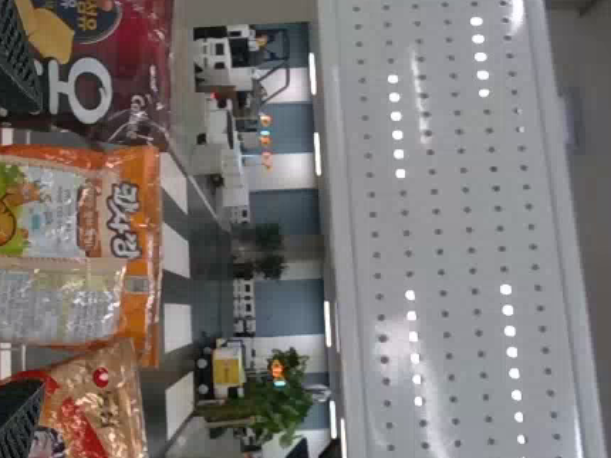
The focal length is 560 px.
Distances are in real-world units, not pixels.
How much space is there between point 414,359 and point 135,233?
9.04 inches

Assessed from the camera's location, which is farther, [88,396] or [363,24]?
[363,24]

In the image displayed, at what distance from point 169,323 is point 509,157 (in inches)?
214.12

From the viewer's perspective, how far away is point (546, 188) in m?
0.457

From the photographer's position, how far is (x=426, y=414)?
1.375 feet

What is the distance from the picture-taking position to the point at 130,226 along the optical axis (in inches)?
16.17

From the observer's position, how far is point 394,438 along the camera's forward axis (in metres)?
0.415

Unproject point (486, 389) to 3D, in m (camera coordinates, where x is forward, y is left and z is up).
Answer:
(0.426, -0.135, -0.120)

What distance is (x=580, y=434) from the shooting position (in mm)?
424

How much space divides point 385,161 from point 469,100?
8.6 cm

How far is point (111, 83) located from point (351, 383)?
0.971 feet

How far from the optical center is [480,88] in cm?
46.7

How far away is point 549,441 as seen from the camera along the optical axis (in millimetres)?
421

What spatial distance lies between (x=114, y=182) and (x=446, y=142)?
261mm

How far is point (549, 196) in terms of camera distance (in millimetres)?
456

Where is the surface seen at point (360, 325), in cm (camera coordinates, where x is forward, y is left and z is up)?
(42.8, -4.1, -7.3)

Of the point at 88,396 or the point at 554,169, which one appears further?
the point at 554,169

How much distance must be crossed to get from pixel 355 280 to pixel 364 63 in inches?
7.04

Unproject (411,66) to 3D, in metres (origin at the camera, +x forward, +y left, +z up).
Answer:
(0.468, -0.085, 0.133)

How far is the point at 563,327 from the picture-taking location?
43.8 cm
